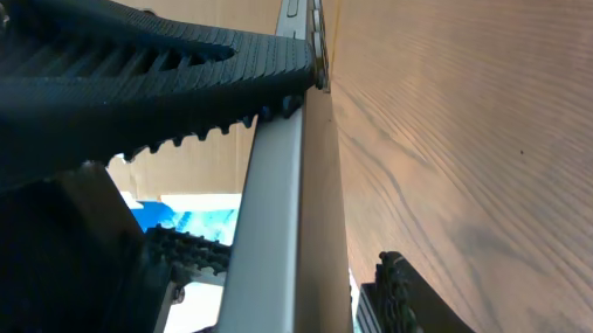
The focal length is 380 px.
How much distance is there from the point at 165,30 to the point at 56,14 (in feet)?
0.078

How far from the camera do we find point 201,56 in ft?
0.231

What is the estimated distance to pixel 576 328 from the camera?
0.203 m

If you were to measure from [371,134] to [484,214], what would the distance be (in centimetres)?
25.7

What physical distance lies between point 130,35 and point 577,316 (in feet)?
0.824

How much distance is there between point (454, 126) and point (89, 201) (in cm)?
28.4

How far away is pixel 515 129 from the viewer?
0.808 ft

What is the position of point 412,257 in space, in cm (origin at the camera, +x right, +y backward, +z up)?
(12.4, -40.1, -9.7)

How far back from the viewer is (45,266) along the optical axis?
0.110 meters

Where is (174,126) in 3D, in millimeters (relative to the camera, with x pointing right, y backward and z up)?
(-18, -58, 6)

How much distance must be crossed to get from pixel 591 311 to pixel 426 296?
187 millimetres

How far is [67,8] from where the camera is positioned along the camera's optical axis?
0.247ft

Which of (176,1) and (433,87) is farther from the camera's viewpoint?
(176,1)

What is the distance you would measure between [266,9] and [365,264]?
46.2 centimetres

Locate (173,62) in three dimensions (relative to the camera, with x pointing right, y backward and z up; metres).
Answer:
(-0.023, -0.072, 0.020)

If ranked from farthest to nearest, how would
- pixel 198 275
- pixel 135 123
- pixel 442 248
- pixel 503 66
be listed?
pixel 442 248 > pixel 503 66 > pixel 198 275 > pixel 135 123

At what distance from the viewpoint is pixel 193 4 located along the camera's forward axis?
650 millimetres

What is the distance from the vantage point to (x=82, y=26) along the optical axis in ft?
0.250

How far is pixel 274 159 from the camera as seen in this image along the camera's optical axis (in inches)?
2.41

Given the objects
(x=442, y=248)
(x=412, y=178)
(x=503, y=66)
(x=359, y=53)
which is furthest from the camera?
(x=359, y=53)

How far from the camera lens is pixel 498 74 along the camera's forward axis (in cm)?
26.1

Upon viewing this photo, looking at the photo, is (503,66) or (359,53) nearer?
(503,66)

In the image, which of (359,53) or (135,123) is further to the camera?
(359,53)
